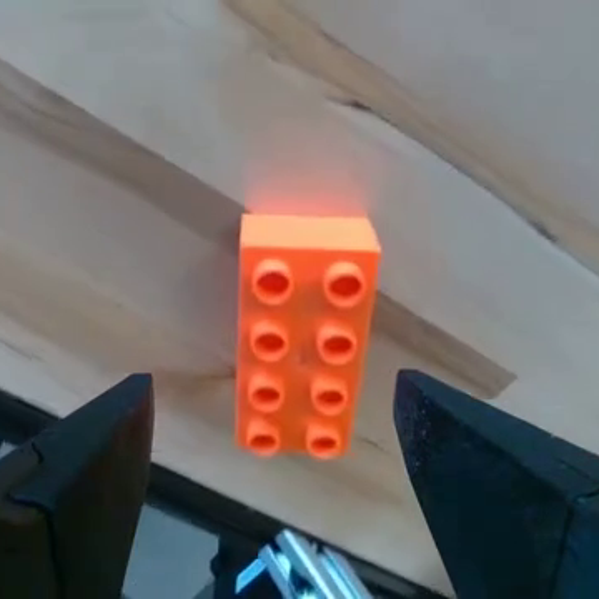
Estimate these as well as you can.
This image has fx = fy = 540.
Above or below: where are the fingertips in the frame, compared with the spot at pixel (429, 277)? In the frame, the fingertips are below the spot at pixel (429, 277).
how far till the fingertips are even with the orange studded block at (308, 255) About 2.0 centimeters along the axis.
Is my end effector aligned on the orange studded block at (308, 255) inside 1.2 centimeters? no
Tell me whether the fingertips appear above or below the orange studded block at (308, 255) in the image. The fingertips appear below the orange studded block at (308, 255) in the image.
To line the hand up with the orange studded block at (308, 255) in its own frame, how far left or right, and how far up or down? You'd move 0.7 centimeters to the right and 2.3 centimeters up.
